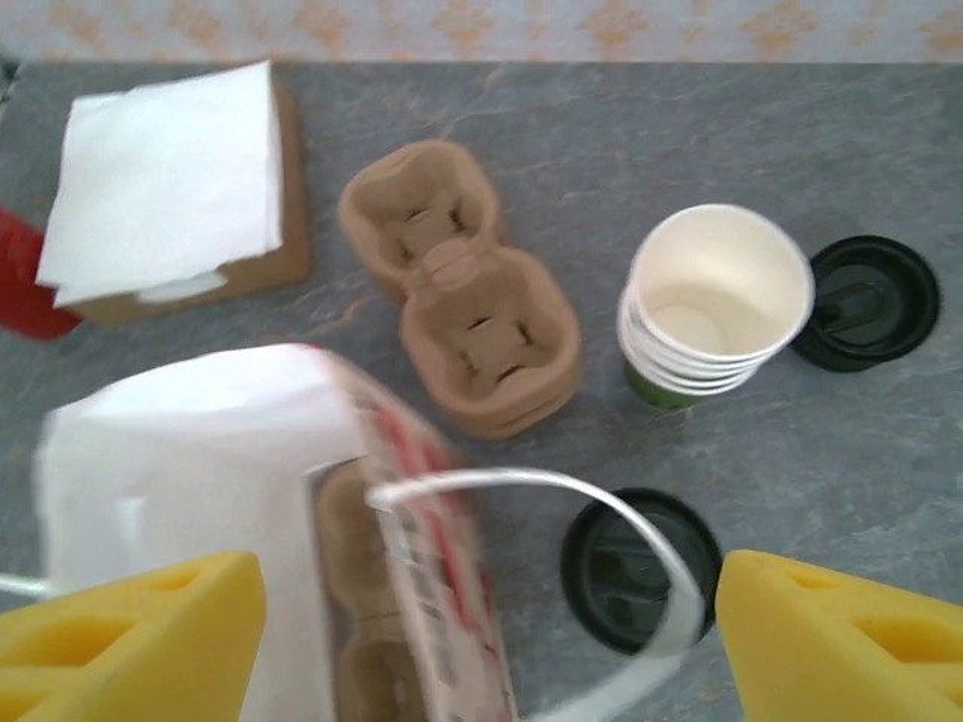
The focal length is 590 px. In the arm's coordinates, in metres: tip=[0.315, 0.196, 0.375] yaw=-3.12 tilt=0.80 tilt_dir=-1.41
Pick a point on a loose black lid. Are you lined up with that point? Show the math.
Loose black lid: at (865, 301)
Spot straight below the gripper: (554, 566)
Error right in the image ~ 0.227 m
Error up in the image ~ 0.177 m
Image right, in the arm's axes = (cos(yaw), sin(yaw)) = (cos(-3.12), sin(-3.12)) = (-1.000, -0.022)
Image up, in the arm's axes = (-sin(yaw), cos(yaw)) = (0.022, -1.000)
Move = error right * image right + error up * image up = 0.227 * (-1.000, -0.022) + 0.177 * (0.022, -1.000) = (-0.223, -0.182) m
Target = tip + move = (0.315, 0.196) + (-0.223, -0.182) = (0.092, 0.014) m
Distance to move = sqrt((-0.223)**2 + (-0.182)**2) = 0.288 m
Lined up (within 0.02 m)? 0.288 >= 0.02, so no
